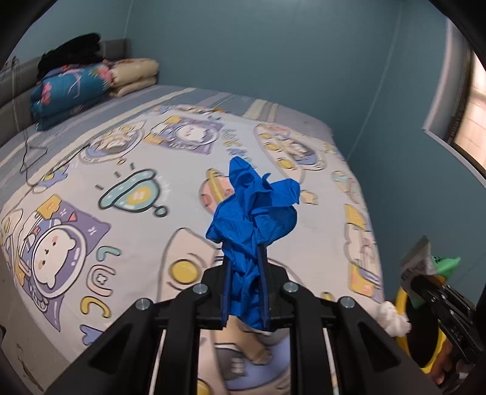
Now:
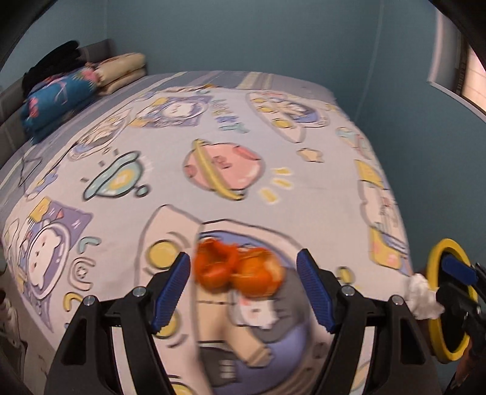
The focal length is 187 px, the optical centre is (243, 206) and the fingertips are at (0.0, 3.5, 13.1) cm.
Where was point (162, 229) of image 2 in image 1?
[182, 250]
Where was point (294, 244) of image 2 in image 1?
[290, 272]
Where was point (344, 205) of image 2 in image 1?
[331, 243]
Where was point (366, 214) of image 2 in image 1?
[348, 252]
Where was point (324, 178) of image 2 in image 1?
[317, 219]
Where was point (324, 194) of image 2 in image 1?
[316, 233]
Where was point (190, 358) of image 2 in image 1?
[207, 357]
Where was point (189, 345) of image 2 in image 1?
[207, 346]
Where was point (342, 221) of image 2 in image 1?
[328, 256]
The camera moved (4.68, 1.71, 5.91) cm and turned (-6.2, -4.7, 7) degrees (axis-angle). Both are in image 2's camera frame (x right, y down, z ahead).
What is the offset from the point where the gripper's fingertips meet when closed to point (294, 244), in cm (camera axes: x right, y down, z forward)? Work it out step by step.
Same point in image 1: (290, 272)
Lens distortion: too large to triangulate
Depth by eye ~ 24.2 cm
Right of the camera ~ 6.8 cm
Down from the camera ~ 5.1 cm
From the fingertips = (right, down, depth) - fingertips = (6.8, 5.1, 24.2) - (0.0, 3.5, 13.1) = (6.8, 1.6, 11.1) cm
If I closed now, would that point be between the fingertips? no
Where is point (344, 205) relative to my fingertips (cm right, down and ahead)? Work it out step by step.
Same point in image 1: (331, 243)
Lens distortion: too large to triangulate
Depth by eye ~ 27.9 cm
Right of the camera ~ 16.9 cm
Down from the camera ~ -0.1 cm
From the fingertips = (right, down, depth) - fingertips = (16.9, -0.1, 27.9) - (0.0, 3.5, 13.1) = (16.9, -3.6, 14.8) cm
If I closed now, would that point be between the fingertips? no
